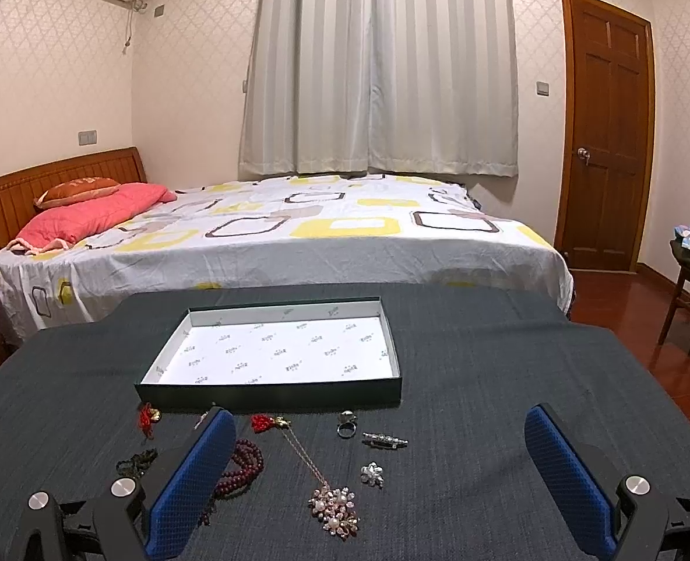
3D distance between pixel (155, 360) and the silver pin located at (386, 438): 33 centimetres
estimated depth of pixel (155, 360): 44 centimetres
distance between the small brooch located at (371, 474) and the door located at (604, 136): 254 centimetres
range pixel (406, 179) to pixel (95, 333): 168 centimetres
far object the silver pin located at (386, 438) vs the door located at (604, 136): the door
